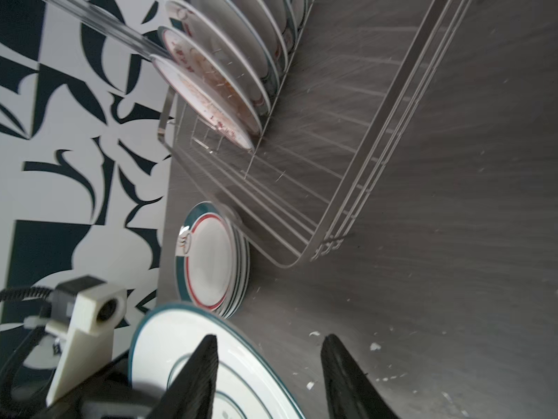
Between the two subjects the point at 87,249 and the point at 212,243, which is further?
the point at 87,249

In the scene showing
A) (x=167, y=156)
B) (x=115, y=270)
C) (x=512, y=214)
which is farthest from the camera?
(x=167, y=156)

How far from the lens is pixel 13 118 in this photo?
0.48m

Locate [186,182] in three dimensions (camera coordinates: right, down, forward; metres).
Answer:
(-0.237, -0.064, 0.589)

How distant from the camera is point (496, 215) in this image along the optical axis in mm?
201

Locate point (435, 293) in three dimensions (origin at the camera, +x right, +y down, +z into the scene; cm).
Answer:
(14.6, 7.4, 22.2)

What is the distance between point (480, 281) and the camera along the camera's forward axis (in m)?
0.20

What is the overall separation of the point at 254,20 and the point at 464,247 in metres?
0.30

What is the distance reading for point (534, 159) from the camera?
0.624 feet

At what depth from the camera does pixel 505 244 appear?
196 mm

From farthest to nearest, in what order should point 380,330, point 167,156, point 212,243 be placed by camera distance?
point 167,156
point 212,243
point 380,330

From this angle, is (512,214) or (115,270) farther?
(115,270)

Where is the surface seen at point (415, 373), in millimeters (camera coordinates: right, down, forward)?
(130, 146, 226)

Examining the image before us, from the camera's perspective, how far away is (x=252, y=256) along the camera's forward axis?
398 mm

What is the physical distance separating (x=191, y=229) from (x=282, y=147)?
0.24m

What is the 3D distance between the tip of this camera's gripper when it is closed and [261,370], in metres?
0.04

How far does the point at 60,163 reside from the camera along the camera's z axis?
538 mm

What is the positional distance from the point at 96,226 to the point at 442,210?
728 mm

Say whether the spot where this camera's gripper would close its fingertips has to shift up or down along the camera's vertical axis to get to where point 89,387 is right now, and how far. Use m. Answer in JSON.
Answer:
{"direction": "down", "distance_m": 0.083}

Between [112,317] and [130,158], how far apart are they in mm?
567

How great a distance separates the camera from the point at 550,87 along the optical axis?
7.43 inches

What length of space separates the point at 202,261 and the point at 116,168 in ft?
1.28

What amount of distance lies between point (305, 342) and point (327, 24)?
40.9 cm

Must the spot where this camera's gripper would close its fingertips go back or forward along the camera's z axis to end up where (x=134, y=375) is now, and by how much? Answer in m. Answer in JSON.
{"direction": "forward", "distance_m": 0.095}

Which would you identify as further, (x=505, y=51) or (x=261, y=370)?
(x=505, y=51)

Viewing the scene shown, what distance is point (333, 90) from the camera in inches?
12.49

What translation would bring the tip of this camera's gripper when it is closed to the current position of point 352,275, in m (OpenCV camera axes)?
(0.089, 0.021, 0.183)
